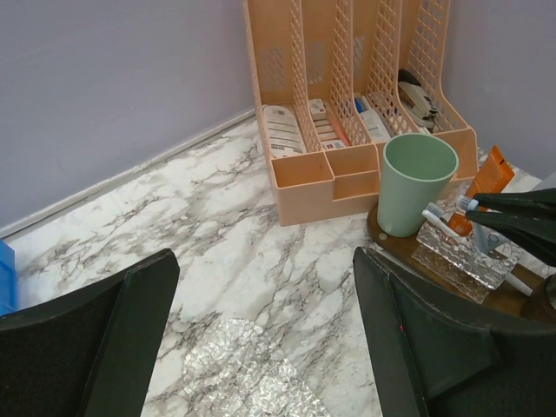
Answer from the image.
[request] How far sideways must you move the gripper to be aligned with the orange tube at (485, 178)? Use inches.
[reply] right 9.4
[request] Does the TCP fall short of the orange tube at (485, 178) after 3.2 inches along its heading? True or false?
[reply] true
